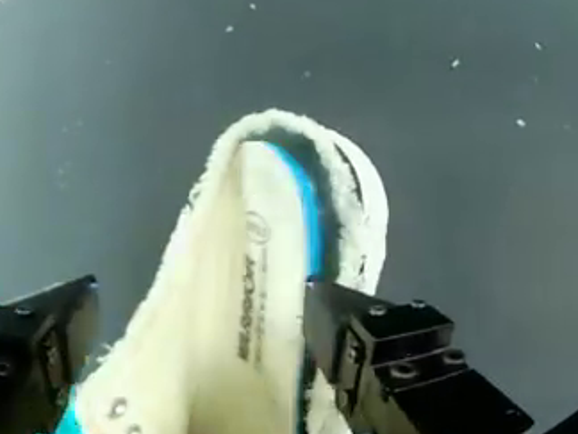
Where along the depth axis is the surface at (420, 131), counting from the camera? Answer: Around 15.8 centimetres.
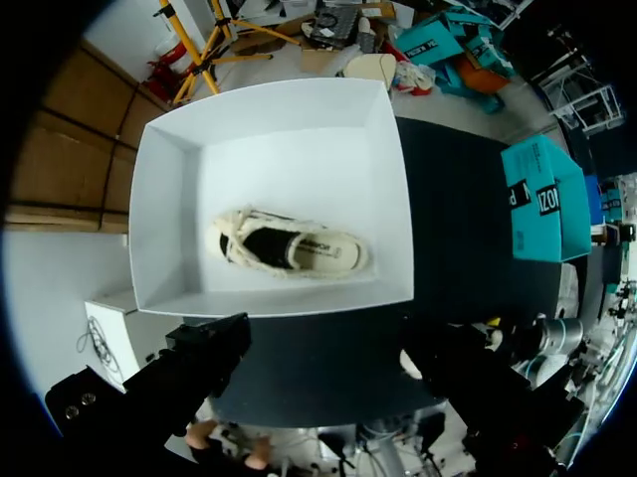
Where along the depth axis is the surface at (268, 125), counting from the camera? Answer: Around 31.9 centimetres.
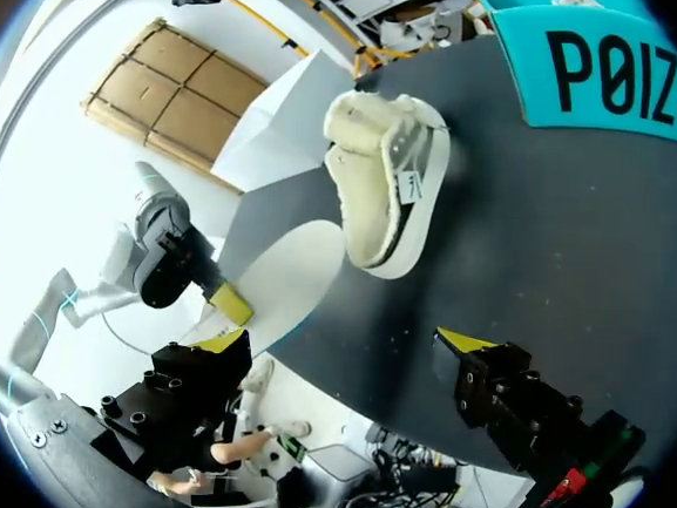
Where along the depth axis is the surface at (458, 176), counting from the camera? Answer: Around 26.4 centimetres.
